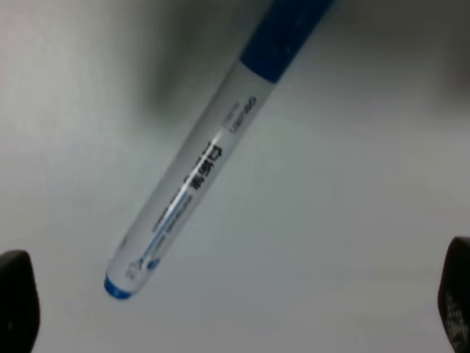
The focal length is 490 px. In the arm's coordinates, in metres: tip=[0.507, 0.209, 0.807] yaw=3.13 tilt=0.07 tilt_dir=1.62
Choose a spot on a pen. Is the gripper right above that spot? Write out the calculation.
Pen: pixel (206, 150)
Spot straight below the gripper: (226, 172)
Offset right in the picture ≈ -0.006 m
Offset up in the picture ≈ 0.010 m
Picture right, in the arm's axes = (cos(yaw), sin(yaw)) = (cos(3.13), sin(3.13)) = (-1.000, 0.012)
Picture up, in the arm's axes = (-sin(yaw), cos(yaw)) = (-0.012, -1.000)
Move = offset right * picture right + offset up * picture up = -0.006 * (-1.000, 0.012) + 0.010 * (-0.012, -1.000) = (0.006, -0.010) m
New position = tip + move = (0.507, 0.209) + (0.006, -0.010) = (0.513, 0.199) m
Distance to move = sqrt(0.006^2 + (-0.010)^2) = 0.012 m
Lined up (within 0.02 m)? 0.012 < 0.02, so yes
